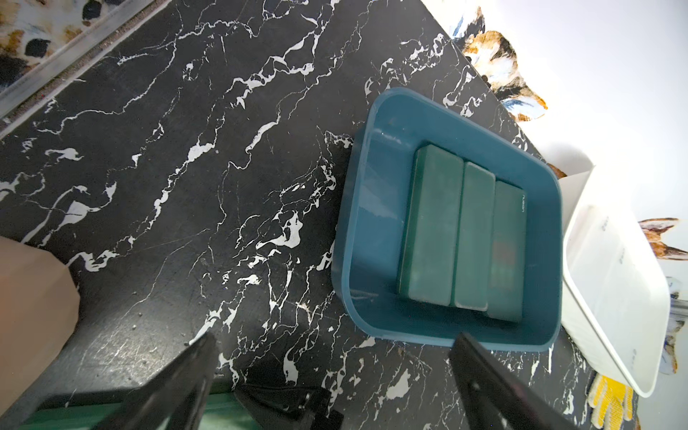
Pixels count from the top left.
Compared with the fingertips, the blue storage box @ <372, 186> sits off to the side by 47 millimeters to the right.
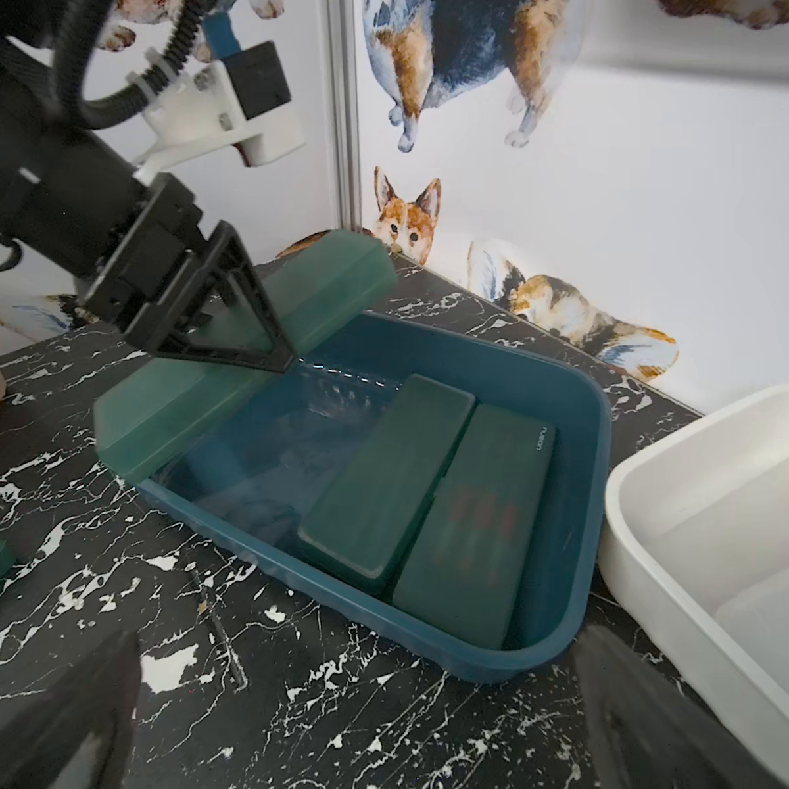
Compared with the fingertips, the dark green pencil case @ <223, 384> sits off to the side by 74 millimeters to the left.
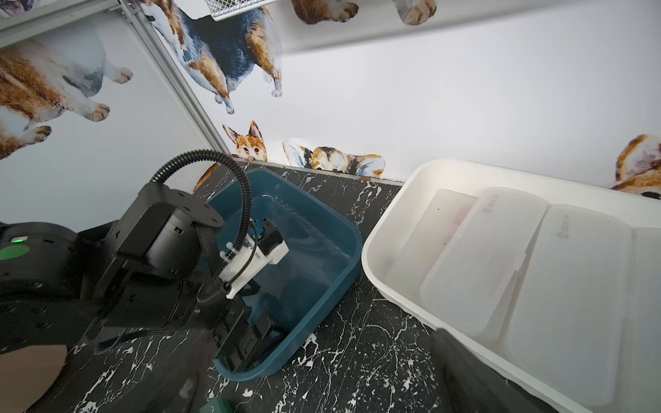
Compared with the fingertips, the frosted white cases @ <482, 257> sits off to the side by 203 millimeters to the right.
